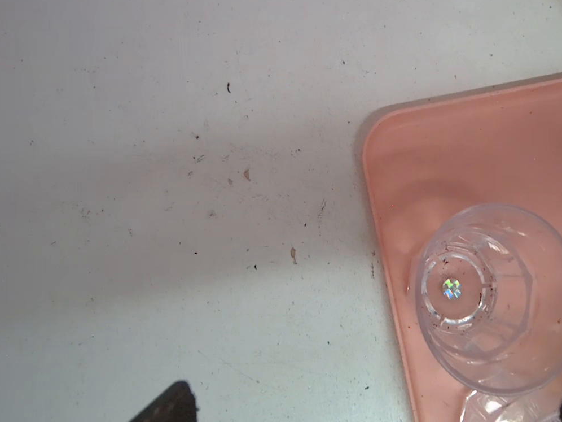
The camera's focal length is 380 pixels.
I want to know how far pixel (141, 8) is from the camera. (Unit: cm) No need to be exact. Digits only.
32

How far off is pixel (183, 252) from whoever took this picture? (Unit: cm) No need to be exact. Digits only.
28

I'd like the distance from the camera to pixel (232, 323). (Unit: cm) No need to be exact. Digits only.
27

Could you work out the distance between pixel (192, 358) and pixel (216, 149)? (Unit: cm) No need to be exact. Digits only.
13

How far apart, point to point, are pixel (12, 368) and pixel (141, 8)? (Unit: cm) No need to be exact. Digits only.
24

